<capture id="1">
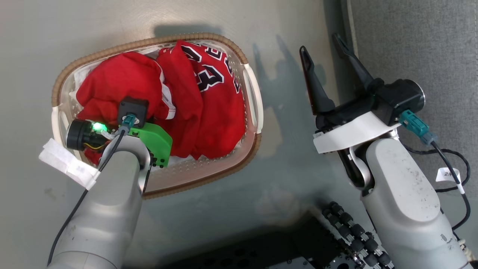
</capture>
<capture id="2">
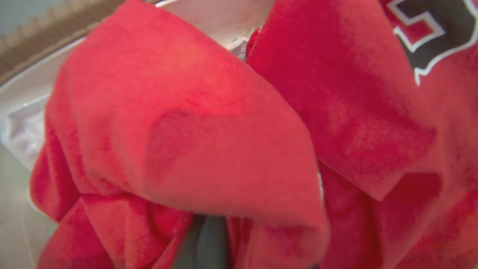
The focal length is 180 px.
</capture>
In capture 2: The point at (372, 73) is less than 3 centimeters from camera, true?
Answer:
nope
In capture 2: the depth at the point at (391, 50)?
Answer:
roughly 7.0 centimeters
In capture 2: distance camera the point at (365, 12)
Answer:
roughly 7.1 centimeters
